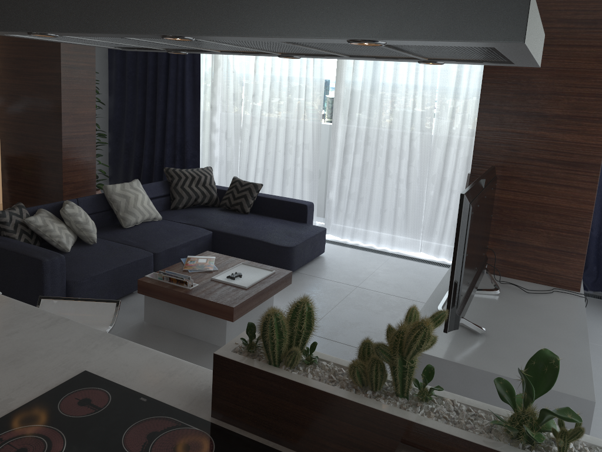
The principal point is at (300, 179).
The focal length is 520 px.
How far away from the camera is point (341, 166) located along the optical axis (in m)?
5.92

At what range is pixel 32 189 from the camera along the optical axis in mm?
5900

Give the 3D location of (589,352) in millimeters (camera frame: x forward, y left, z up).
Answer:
(2636, -1464, -878)

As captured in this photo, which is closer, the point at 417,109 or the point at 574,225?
the point at 574,225

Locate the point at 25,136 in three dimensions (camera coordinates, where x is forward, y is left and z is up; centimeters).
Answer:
(583, 309, 49)

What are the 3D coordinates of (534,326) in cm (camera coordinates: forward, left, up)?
(290, -130, -82)

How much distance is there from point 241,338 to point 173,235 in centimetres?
341

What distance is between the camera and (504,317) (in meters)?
2.99

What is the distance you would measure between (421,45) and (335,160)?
5.29 meters

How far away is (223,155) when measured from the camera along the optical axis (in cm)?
675

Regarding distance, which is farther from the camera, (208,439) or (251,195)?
(251,195)

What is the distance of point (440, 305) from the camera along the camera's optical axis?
3073mm

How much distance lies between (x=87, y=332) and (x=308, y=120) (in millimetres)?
4419

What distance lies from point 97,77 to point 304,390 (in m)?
6.73

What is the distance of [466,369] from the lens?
2.43 metres

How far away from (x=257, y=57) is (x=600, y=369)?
183 inches

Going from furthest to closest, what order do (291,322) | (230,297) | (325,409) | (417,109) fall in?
(417,109) → (230,297) → (291,322) → (325,409)

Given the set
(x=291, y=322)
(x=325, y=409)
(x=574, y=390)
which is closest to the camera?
(x=325, y=409)

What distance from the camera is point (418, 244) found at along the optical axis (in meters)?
5.67

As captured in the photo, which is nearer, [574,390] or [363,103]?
[574,390]

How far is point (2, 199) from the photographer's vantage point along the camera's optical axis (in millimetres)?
6161

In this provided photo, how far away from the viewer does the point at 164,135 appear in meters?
7.07

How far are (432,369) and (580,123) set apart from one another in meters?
2.61
